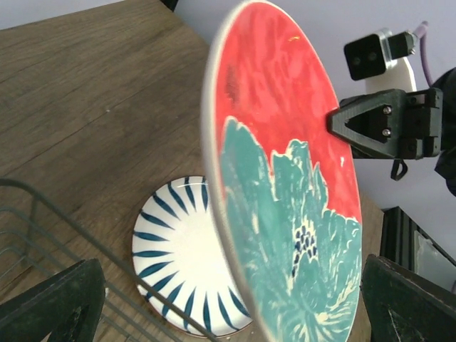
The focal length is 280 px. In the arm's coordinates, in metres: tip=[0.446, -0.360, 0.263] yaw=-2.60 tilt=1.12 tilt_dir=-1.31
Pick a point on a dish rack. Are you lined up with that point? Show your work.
Dish rack: pixel (41, 241)
Spot straight below the gripper: (230, 276)
Error right in the image ≈ -0.082 m
Error up in the image ≈ 0.077 m
Image right, in the arm's axes = (cos(yaw), sin(yaw)) = (cos(-2.60), sin(-2.60)) = (-0.857, -0.516)
Image up, in the arm's axes = (-sin(yaw), cos(yaw)) = (0.516, -0.857)
Move = error right · image right + error up · image up = -0.082 · (-0.857, -0.516) + 0.077 · (0.516, -0.857) = (0.110, -0.024) m
Goal = tip + move = (0.446, -0.360) + (0.110, -0.024) = (0.556, -0.384) m
Distance to move = √(0.110² + (-0.024)²) = 0.113 m
Lined up (within 0.02 m)? 0.113 ≥ 0.02, so no
